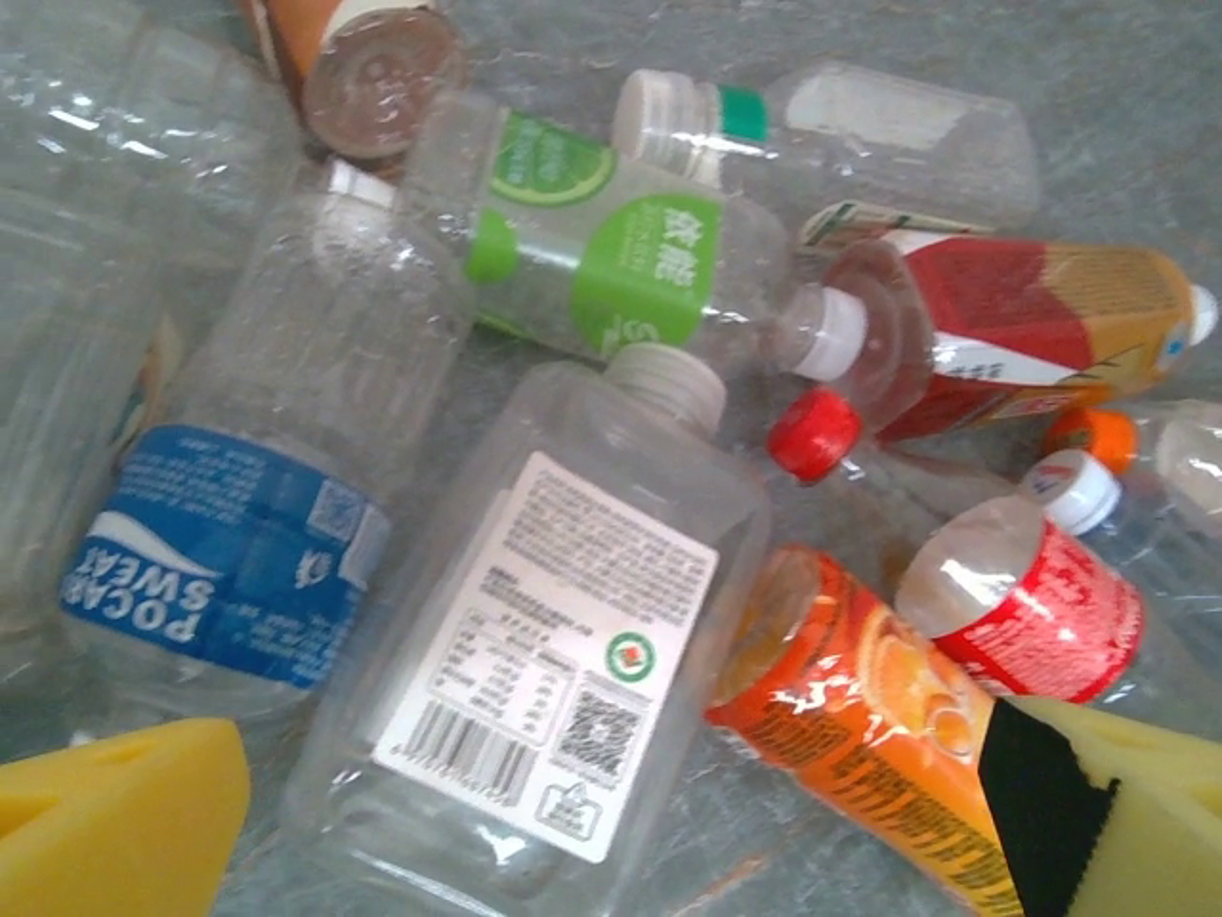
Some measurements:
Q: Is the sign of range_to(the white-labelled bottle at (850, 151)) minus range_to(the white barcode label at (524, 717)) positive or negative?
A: positive
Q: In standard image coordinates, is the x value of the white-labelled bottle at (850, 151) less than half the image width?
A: no
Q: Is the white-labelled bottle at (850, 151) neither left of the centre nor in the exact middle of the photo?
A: yes
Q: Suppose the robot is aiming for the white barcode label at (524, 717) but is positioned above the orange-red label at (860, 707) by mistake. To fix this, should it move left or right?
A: left
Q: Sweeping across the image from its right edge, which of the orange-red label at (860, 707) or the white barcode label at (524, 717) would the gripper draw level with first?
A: the orange-red label
